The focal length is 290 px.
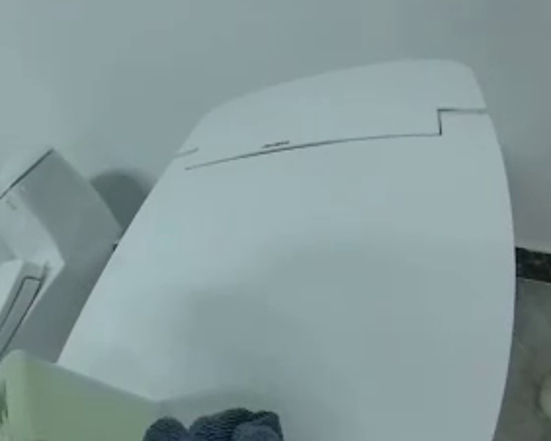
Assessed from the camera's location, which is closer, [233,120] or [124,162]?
[233,120]

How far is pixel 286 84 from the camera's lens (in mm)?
491

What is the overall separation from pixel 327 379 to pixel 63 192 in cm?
80.1

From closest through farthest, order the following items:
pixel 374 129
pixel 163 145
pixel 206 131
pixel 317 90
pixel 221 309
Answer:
1. pixel 221 309
2. pixel 374 129
3. pixel 317 90
4. pixel 206 131
5. pixel 163 145

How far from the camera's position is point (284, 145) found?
0.353 m

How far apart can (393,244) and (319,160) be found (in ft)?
0.426

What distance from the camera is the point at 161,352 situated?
0.201 metres

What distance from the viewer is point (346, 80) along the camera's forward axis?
0.423 meters

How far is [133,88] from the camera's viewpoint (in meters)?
0.704

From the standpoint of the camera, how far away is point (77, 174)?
0.722m

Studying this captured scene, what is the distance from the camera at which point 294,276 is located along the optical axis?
211mm

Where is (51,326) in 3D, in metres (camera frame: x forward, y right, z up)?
(0.606, -0.592, -0.241)

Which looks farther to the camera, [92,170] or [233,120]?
[92,170]

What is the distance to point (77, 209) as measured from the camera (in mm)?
703

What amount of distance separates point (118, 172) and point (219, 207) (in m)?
0.785

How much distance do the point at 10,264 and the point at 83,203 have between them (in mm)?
289

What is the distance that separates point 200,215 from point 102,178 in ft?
2.794

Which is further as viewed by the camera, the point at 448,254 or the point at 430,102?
the point at 430,102

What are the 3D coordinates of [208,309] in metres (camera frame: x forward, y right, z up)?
(0.217, -0.051, -0.067)

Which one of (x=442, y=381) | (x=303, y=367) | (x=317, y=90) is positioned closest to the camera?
(x=442, y=381)

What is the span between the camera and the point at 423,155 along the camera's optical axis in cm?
26.3

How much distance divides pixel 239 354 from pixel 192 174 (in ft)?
0.913

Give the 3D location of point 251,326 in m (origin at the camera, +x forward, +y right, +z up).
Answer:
(0.191, -0.015, -0.070)
